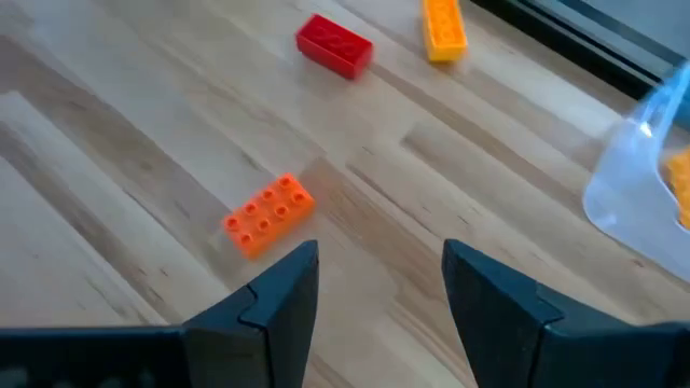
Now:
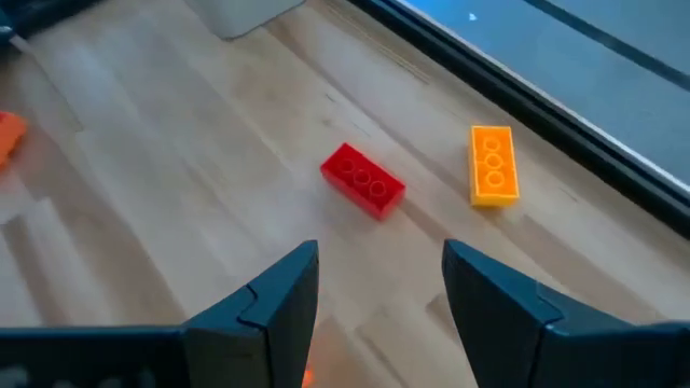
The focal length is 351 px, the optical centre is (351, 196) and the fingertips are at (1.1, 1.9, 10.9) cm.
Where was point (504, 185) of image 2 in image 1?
[454, 38]
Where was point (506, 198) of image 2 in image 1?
[457, 48]
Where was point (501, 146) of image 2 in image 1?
[448, 7]
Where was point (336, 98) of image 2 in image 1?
out of view
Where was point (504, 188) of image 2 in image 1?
[454, 40]
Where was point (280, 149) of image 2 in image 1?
[249, 27]
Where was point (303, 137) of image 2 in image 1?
[271, 17]
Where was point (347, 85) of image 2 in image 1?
out of view
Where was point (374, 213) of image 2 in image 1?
[347, 74]
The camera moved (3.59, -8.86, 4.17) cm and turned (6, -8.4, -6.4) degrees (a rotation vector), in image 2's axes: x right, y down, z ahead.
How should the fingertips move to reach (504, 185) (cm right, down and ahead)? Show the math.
Match in image 1: (454, 38)
Lens distortion: small
Corrected for the turn = (454, 38) rotated by (-6, 8.4, 6.4) degrees = (523, 88)
Disparity in y = 88 - 185 = -97 px
Pixels from centre = 88 - 196 = -108 px
Depth = (focal length × move down - pixels from centre × move ahead) / disparity = (351 × (-8.86) - (-108) × 4.17) / (-97) = (-3109.86 - (-450.36)) / (-97) = -2659.5 / (-97) = 27.4 cm
Right of the camera = (x - centre x) × depth / focal length = (504 - 351) × 27.4 / 351 = 11.9 cm
Down from the camera = (y - centre y) × depth / focal length = (185 - 196) × 27.4 / 351 = -0.9 cm
From the fingertips = (right, down, depth) - fingertips = (11.9, -0.9, 27.4) - (1.1, 1.9, 10.9) = (10.8, -2.8, 16.5) cm
Would the fingertips close on that exact spot? no
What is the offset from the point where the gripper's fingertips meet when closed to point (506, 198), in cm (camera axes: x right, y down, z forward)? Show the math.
Match in image 1: (457, 48)
Lens distortion: small
Corrected for the turn = (457, 48) rotated by (-6, 8.4, 6.4) degrees = (526, 98)
Disparity in y = 98 - 198 = -100 px
Pixels from centre = 98 - 196 = -98 px
Depth = (focal length × move down - pixels from centre × move ahead) / disparity = (351 × (-8.86) - (-98) × 4.17) / (-100) = (-3109.86 - (-408.66)) / (-100) = -2701.2 / (-100) = 27.0 cm
Right of the camera = (x - centre x) × depth / focal length = (506 - 351) × 27.0 / 351 = 11.9 cm
Down from the camera = (y - centre y) × depth / focal length = (198 - 196) × 27.0 / 351 = 0.2 cm
From the fingertips = (right, down, depth) - fingertips = (11.9, 0.2, 27.0) - (1.1, 1.9, 10.9) = (10.8, -1.7, 16.1) cm
Would the fingertips close on that exact spot? no
